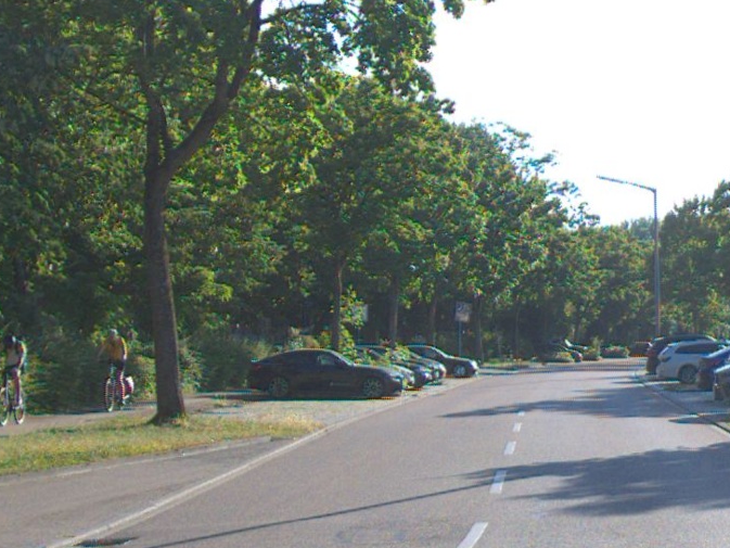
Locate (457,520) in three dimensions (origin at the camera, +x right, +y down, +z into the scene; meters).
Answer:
(0.86, 2.19, 16.36)

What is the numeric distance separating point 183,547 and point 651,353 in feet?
179

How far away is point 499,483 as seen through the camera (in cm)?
2026

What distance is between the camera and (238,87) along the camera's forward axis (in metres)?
34.4

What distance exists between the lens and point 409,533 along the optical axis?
15.6m

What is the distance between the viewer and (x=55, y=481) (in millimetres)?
23260

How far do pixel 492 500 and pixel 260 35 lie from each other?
1842 centimetres

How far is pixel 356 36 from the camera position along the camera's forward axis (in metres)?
32.1

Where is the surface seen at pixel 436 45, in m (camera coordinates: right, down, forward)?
(1.44, -4.35, 35.28)

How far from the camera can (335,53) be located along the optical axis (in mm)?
31629

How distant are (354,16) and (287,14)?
1476mm

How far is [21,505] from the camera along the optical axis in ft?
65.7

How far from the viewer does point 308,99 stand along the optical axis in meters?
36.3

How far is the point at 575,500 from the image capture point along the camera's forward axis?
59.0 ft

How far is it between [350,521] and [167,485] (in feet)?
18.4

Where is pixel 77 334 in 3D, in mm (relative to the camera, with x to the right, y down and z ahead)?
(-7838, 1639, 50420)

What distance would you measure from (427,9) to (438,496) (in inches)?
596
